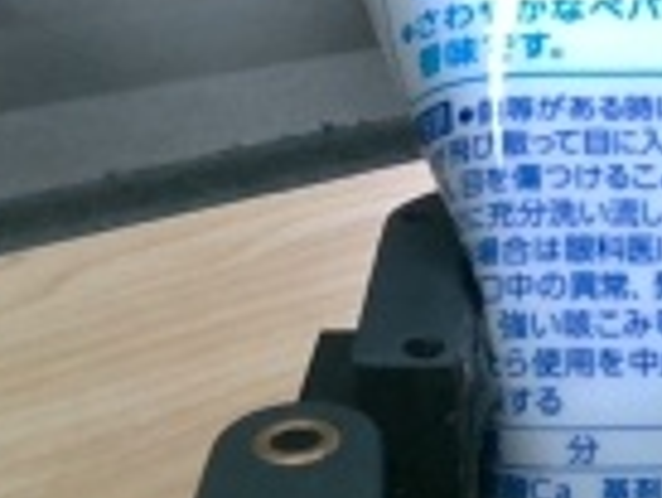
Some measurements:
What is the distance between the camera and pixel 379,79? around 157.8 cm
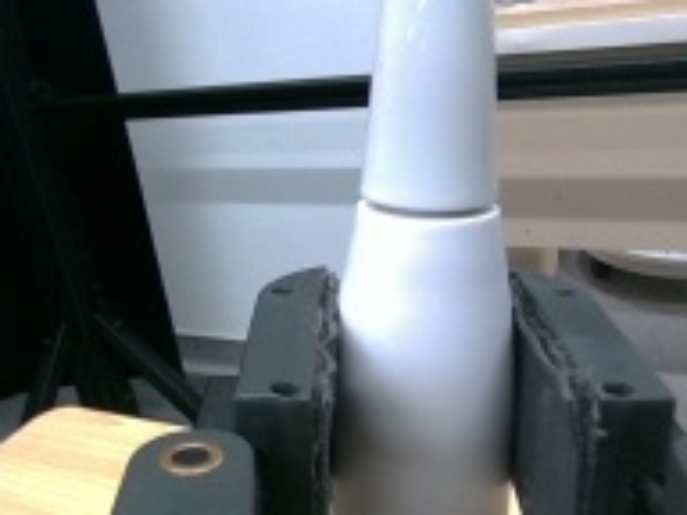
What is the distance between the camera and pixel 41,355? around 159.5 cm
